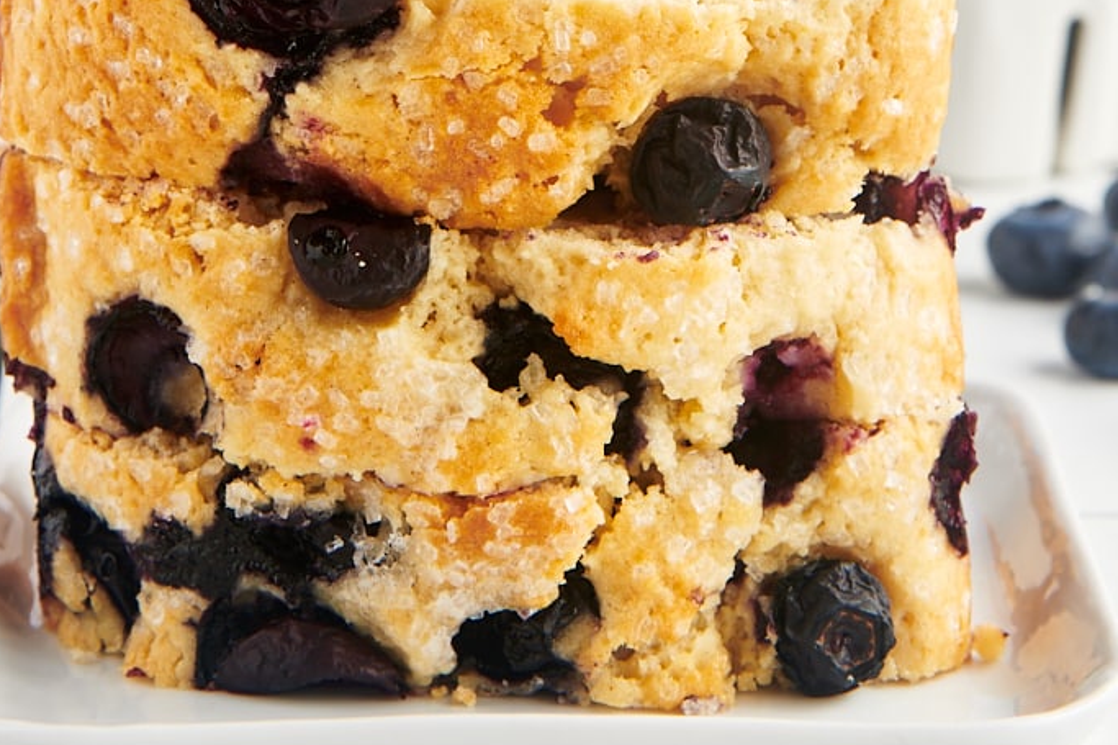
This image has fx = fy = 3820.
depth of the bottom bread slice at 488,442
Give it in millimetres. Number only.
380
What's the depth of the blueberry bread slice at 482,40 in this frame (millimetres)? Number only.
376
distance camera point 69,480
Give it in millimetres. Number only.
399
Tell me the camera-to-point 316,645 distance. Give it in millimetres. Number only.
381
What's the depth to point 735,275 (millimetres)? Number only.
381
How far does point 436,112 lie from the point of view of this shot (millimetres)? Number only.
377
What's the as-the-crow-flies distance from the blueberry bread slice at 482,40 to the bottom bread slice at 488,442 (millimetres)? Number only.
40
